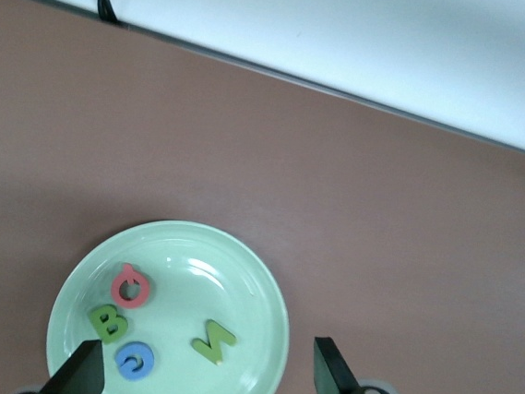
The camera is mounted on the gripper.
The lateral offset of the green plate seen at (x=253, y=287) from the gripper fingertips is 0.031 meters to the right.
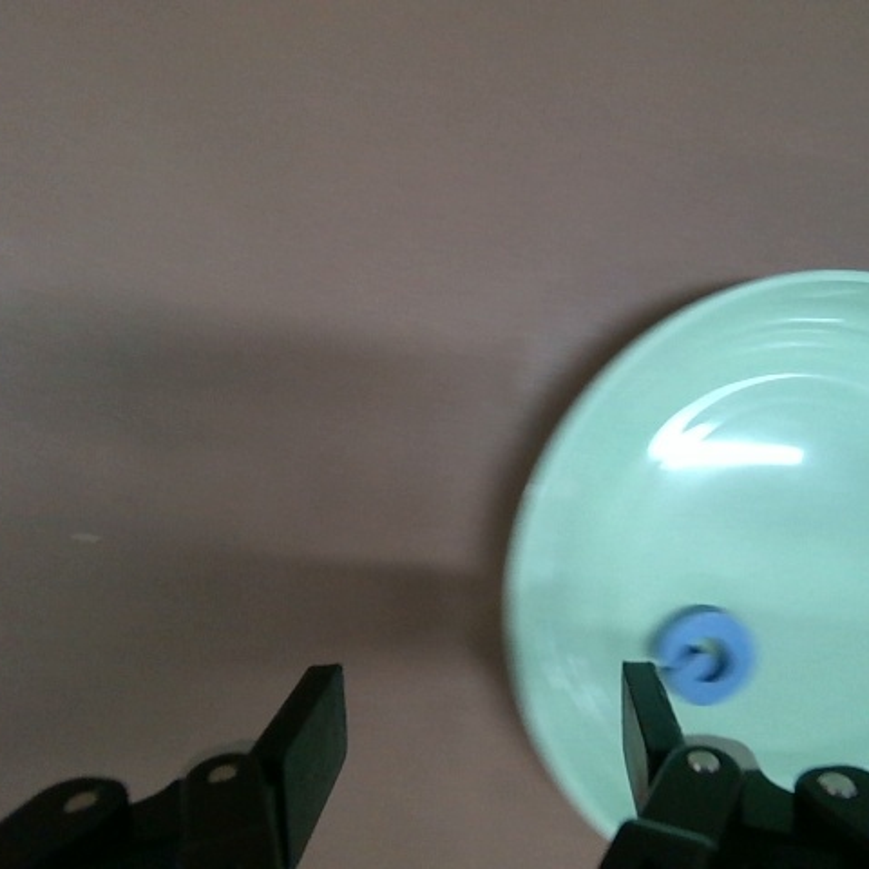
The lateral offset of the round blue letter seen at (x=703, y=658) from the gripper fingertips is 0.069 meters to the right.
